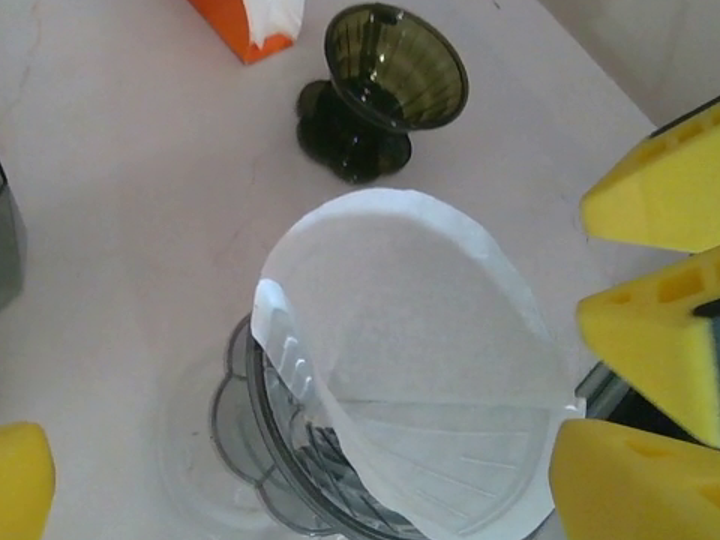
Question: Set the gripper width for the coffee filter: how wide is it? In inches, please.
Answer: Roughly 4.3 inches.

